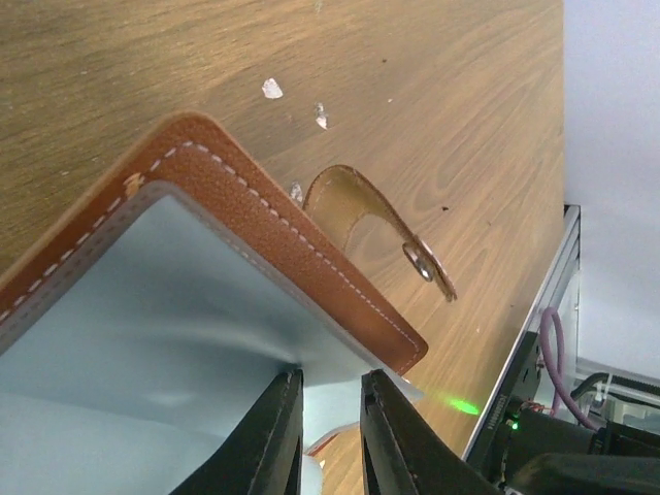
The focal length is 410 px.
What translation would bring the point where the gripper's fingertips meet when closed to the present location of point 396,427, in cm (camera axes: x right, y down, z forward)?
(1.0, -0.5, -2.9)

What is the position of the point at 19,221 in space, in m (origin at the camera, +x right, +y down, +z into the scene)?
(-0.058, -0.006, 0.075)

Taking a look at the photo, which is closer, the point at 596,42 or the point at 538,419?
the point at 538,419

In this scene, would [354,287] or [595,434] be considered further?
[595,434]

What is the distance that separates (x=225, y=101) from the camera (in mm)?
105

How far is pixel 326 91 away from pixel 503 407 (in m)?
0.290

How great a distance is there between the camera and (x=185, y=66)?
0.096m

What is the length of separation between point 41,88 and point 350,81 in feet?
0.313

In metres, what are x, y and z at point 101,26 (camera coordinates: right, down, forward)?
(-0.046, -0.046, 0.082)

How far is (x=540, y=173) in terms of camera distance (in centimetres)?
34.7

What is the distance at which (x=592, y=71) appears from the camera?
15.46 inches

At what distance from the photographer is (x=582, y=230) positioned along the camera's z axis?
0.499 meters

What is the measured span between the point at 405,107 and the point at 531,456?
266 mm

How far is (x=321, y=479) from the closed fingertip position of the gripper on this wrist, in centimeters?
8.2

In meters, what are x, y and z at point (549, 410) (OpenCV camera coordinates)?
(0.189, 0.137, 0.344)

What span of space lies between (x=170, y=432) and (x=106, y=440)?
0.54 inches

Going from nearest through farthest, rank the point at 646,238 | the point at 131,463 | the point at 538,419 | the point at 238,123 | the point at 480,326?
the point at 131,463 → the point at 238,123 → the point at 480,326 → the point at 538,419 → the point at 646,238

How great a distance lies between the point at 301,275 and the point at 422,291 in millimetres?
134

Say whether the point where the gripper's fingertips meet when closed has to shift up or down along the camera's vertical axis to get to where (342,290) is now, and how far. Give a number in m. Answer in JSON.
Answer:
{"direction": "up", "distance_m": 0.026}

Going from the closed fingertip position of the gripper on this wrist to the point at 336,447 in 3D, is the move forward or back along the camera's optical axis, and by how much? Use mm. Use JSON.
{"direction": "forward", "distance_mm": 68}

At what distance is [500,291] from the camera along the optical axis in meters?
0.302

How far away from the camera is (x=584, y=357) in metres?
0.610

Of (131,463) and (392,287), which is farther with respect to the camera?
(392,287)

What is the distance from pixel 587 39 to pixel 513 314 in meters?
0.274

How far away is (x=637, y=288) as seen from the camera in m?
0.501

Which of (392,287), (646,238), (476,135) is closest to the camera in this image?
(392,287)

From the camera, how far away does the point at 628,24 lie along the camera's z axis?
14.11 inches
